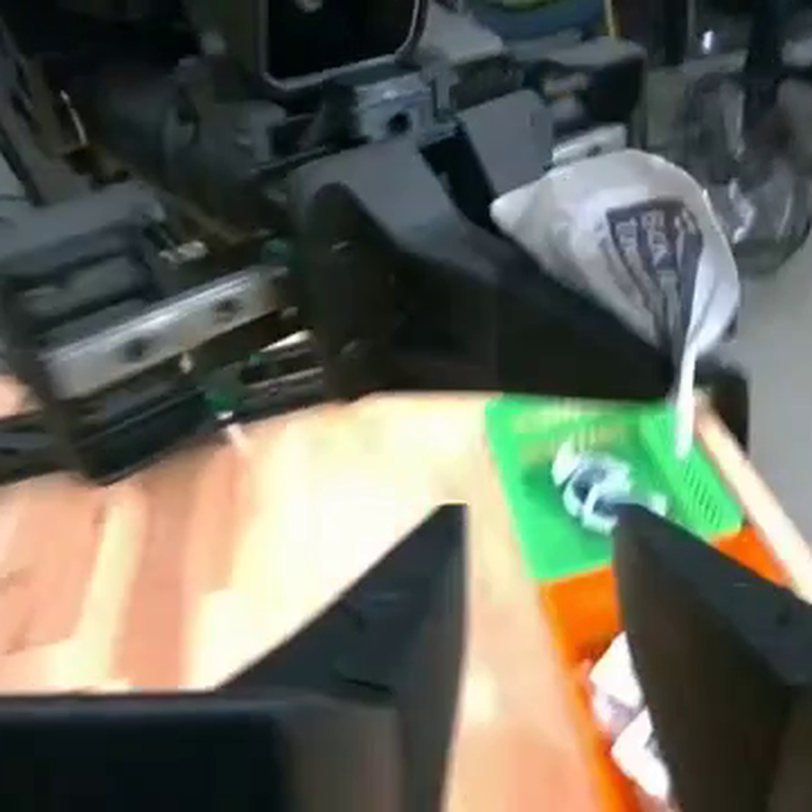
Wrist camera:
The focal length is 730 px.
Question: is the white antiseptic packet at <610, 217> on the gripper's right side
Write 1 for yes and 0 for no.
Answer: 1

Question: How much reach is still needed along the approach axis to get level with the white antiseptic packet at <610, 217>? (in centimeters) Digits only.
Answer: 5.1

